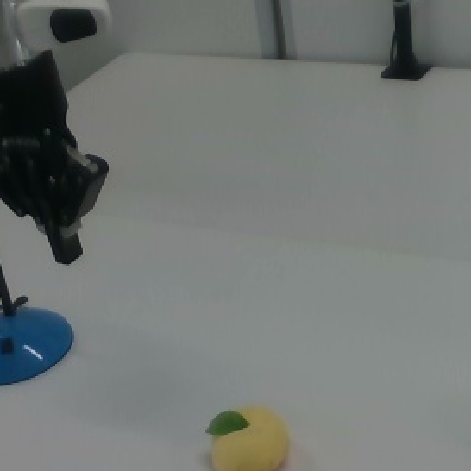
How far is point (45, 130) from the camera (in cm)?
79.5
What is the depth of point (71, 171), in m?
0.818
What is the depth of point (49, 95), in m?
0.790
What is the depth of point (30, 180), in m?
0.839
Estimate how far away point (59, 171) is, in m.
0.818
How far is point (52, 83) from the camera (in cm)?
79.4
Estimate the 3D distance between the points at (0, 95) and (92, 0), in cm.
9.7
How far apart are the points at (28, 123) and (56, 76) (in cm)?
4.4
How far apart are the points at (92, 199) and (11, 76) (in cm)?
11.9
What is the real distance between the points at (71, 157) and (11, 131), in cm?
5.0
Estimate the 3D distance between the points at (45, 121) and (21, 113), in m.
0.020
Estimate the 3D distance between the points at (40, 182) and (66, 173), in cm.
2.1
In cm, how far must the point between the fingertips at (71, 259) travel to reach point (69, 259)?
1.2
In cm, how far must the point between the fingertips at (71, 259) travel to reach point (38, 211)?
5.4
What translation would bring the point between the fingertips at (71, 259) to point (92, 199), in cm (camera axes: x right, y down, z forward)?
2.5, -4.7, -4.4
